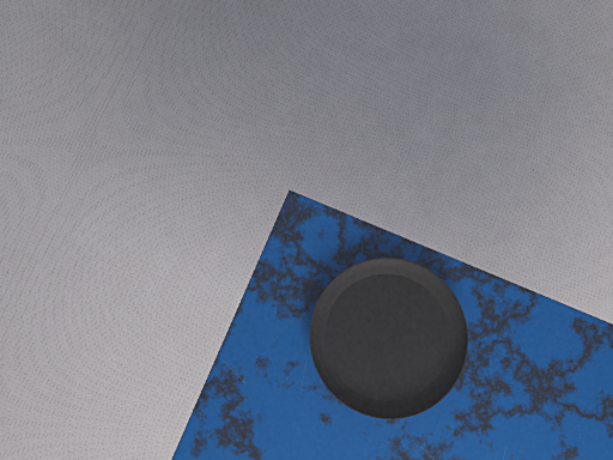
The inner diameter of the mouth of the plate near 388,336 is 250 millimeters.
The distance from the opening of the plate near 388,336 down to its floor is 16 millimeters.
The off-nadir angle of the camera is 9 deg.
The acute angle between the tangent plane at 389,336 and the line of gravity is 90 deg.
